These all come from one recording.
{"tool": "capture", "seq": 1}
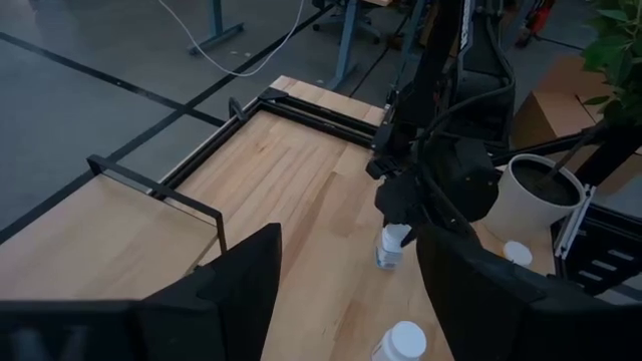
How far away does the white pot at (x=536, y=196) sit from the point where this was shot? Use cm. I'd estimate 57.9 centimetres.
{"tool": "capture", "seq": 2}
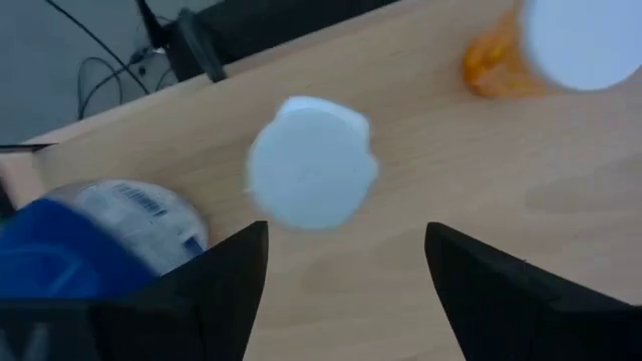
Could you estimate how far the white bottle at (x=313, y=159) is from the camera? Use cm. Its depth is about 10.0 centimetres.
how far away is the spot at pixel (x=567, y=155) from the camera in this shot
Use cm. Depth: 18.1 centimetres.
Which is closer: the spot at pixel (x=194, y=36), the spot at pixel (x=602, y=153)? It's the spot at pixel (x=602, y=153).
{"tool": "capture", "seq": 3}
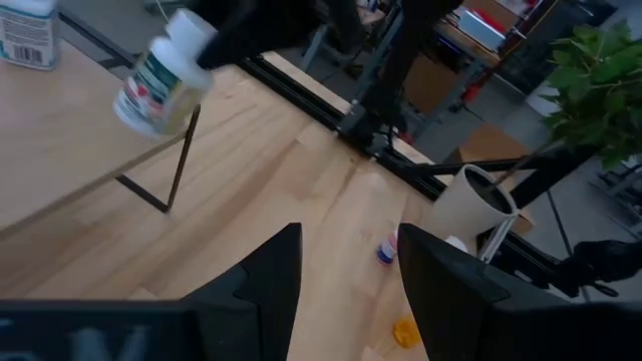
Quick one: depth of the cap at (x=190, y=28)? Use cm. About 22.0 centimetres from the camera.
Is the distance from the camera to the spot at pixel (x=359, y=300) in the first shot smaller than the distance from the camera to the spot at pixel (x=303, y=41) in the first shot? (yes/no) Yes.
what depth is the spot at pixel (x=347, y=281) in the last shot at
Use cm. Depth: 50.1 centimetres.
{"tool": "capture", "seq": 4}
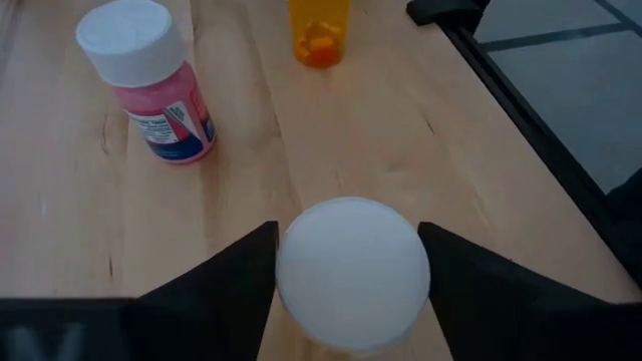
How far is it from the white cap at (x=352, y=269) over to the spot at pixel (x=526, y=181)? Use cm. Roughly 15.2 centimetres.
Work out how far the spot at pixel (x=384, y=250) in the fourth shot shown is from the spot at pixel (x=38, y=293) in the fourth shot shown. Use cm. Approximately 16.3 centimetres.
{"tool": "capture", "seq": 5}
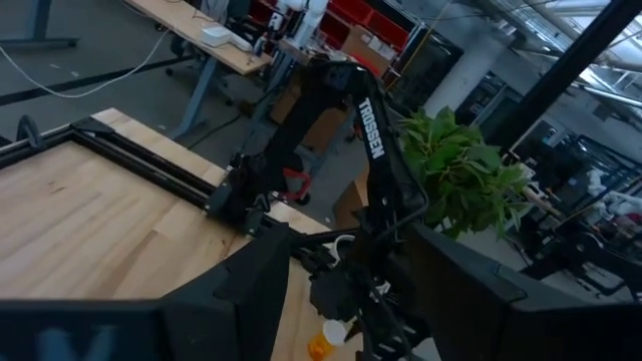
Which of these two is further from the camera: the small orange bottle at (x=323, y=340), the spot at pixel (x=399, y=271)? Probably the small orange bottle at (x=323, y=340).
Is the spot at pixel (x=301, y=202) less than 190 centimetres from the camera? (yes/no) No.
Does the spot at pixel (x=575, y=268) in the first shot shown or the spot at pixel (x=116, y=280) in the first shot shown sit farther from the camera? The spot at pixel (x=575, y=268) in the first shot shown is the more distant one.
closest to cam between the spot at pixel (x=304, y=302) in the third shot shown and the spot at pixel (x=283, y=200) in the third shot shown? The spot at pixel (x=304, y=302) in the third shot shown is closer.
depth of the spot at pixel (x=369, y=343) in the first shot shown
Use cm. The depth is 47.9 centimetres.
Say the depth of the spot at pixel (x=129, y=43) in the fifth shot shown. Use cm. Roughly 316.3 centimetres from the viewpoint.
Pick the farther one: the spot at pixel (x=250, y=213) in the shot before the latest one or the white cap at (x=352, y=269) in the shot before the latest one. The spot at pixel (x=250, y=213) in the shot before the latest one sits farther back.
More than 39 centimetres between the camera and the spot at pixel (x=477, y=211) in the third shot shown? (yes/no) Yes.
